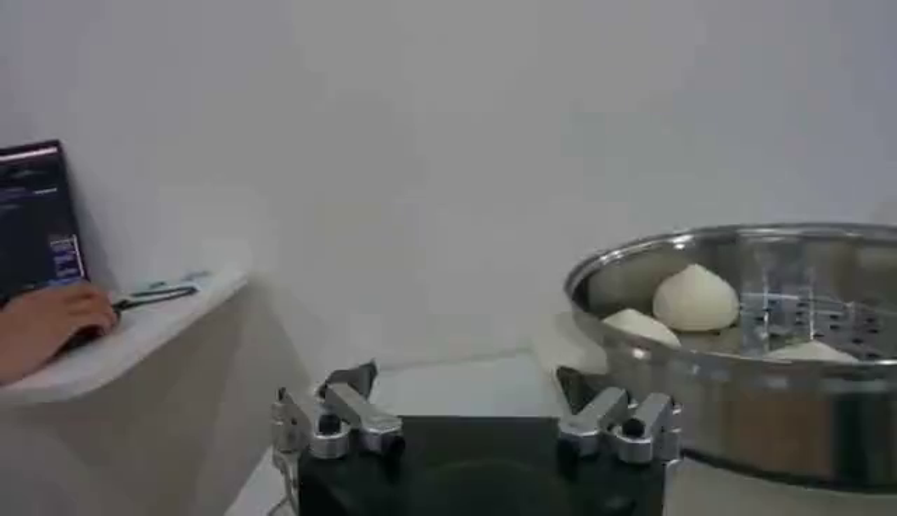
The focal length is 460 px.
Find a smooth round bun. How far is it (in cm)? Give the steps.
Position in the image: (695, 300)
Edges: (695, 265), (695, 331)
Span in pixels = 331 - 265 = 66 px
True span: about 6.3 cm
Depth = focal length * true span / span in pixels = 460 * 6.3 / 66 = 43.9 cm
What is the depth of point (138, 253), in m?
0.80
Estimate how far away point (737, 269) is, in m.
0.47
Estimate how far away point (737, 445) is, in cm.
25.2
